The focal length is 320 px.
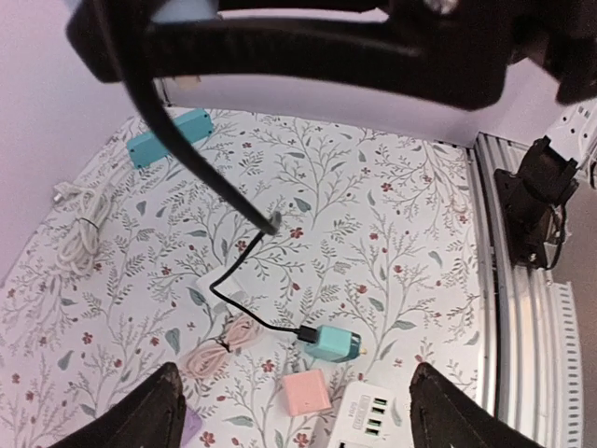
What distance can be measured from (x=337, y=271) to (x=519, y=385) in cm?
27.7

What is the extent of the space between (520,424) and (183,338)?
1.349 ft

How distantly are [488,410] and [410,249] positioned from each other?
0.234 metres

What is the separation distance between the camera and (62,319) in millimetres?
341

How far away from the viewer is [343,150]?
1.740 ft

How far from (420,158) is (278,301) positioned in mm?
349

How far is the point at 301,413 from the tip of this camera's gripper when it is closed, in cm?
21.6

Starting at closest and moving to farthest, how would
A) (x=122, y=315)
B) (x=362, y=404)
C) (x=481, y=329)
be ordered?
(x=362, y=404)
(x=481, y=329)
(x=122, y=315)

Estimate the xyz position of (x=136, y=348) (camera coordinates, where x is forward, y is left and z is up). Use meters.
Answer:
(0.325, 0.189, -0.153)

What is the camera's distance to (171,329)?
1.126 feet

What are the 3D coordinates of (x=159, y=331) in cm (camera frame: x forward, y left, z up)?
(34.0, 16.1, -13.4)

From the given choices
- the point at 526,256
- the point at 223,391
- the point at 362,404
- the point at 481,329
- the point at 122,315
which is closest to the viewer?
the point at 362,404

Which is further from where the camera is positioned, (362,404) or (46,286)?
(46,286)

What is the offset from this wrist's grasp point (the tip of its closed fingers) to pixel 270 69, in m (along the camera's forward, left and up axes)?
(-0.042, 0.005, 0.079)

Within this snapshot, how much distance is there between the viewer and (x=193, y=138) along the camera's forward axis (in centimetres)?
54.8

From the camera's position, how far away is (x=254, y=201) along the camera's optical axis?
1.519ft

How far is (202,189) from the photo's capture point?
481 millimetres

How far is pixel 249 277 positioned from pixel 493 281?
12.88 inches

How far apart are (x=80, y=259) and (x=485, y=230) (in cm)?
59.5

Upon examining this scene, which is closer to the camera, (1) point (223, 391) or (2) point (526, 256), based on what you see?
(1) point (223, 391)

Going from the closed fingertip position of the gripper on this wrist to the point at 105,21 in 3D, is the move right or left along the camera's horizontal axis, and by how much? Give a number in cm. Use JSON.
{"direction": "left", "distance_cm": 3.1}

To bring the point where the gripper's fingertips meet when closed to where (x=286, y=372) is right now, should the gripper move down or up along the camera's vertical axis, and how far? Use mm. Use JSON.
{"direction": "down", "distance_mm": 111}

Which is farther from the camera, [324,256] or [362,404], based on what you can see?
[324,256]

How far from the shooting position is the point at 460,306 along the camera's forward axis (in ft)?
1.154

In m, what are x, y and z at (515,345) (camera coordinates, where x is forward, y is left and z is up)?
(0.311, -0.275, -0.158)

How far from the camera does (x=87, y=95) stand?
49.2 centimetres

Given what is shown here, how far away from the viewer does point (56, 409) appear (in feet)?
0.870
